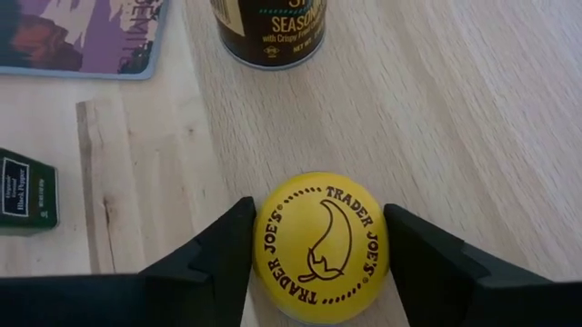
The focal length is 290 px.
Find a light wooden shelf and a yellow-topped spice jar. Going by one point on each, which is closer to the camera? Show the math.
Light wooden shelf: pixel (473, 100), depth ≈ 28.4 cm
Yellow-topped spice jar: pixel (320, 240), depth ≈ 9.5 cm
Comparison: 9.5 < 28.4
Closer: yellow-topped spice jar
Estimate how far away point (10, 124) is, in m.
0.273
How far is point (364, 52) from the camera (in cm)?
29.8
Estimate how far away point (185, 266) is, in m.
0.061
